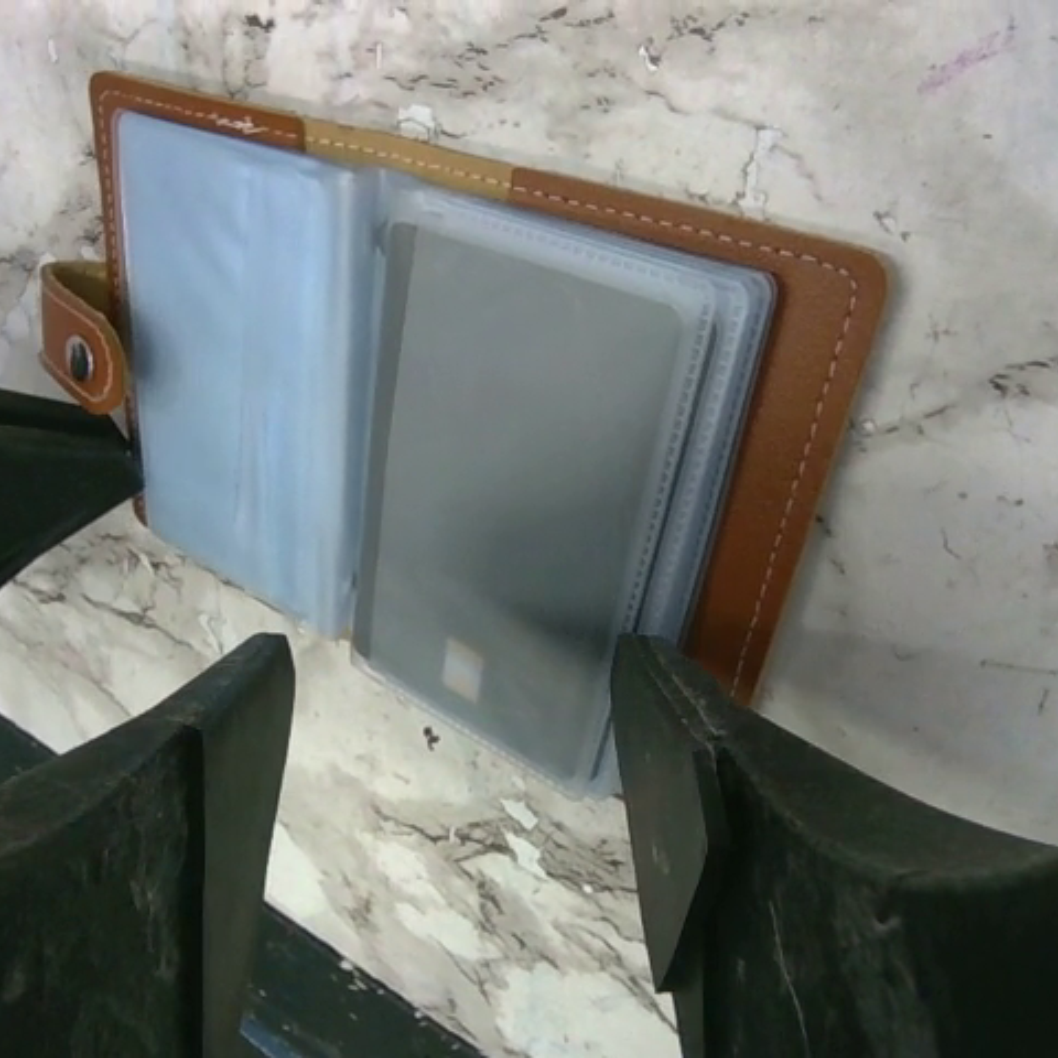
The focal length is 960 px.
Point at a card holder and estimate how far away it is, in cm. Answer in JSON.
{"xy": [358, 391], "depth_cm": 17.1}
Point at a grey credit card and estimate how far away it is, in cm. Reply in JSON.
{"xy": [527, 439], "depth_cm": 15.1}
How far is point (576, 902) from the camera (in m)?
0.20
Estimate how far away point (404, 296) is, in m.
0.15
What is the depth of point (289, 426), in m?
0.18
